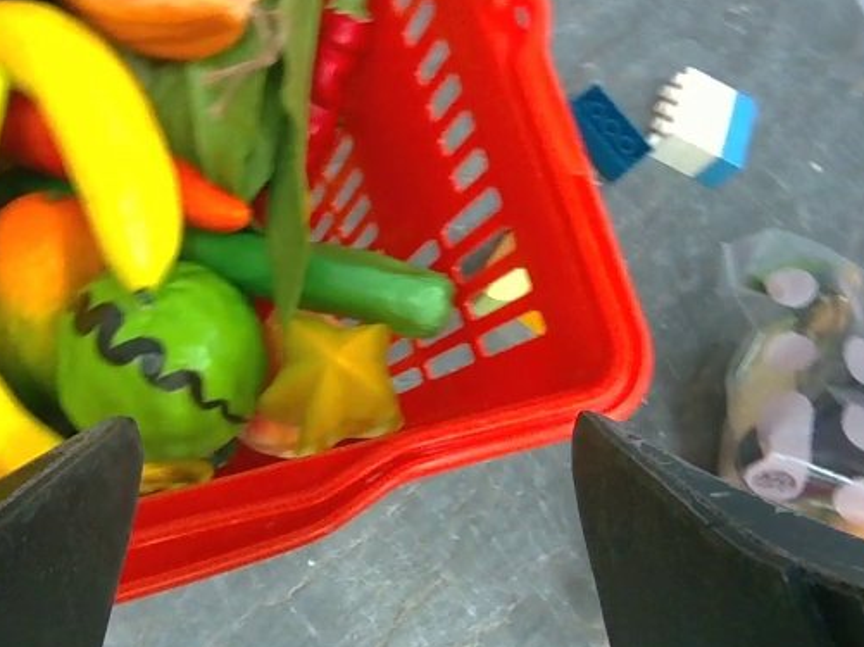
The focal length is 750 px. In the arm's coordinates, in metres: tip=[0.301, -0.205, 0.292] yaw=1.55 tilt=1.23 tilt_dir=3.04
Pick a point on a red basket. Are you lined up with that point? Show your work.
Red basket: at (461, 166)
Where the gripper would land, going straight down: (317, 469)
Error right in the picture ≈ 0.059 m
Error up in the picture ≈ 0.120 m
Picture right, in the arm's axes = (cos(yaw), sin(yaw)) = (cos(1.55), sin(1.55)) = (0.021, 1.000)
Picture up, in the arm's axes = (-sin(yaw), cos(yaw)) = (-1.000, 0.021)
Move = error right × picture right + error up × picture up = 0.059 × (0.021, 1.000) + 0.120 × (-1.000, 0.021) = (-0.119, 0.062) m
Goal = tip + move = (0.301, -0.205) + (-0.119, 0.062) = (0.182, -0.143) m
Distance to move = √((-0.119)² + 0.062²) = 0.134 m
Lined up (within 0.02 m)? 0.134 ≥ 0.02, so no
